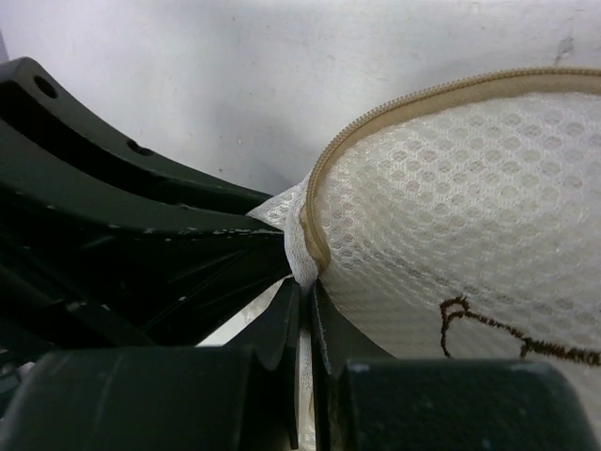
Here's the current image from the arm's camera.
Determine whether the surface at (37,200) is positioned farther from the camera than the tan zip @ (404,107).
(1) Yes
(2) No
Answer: 2
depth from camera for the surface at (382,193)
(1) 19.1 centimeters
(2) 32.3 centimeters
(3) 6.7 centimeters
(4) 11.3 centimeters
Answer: 4
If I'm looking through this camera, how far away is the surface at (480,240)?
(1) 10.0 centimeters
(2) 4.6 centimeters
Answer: 1
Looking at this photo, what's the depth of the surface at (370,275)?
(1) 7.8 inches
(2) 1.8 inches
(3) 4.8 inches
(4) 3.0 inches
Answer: 3
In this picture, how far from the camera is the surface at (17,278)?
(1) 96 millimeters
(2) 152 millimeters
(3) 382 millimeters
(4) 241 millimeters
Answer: 1
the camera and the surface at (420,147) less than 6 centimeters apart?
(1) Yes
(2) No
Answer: 2
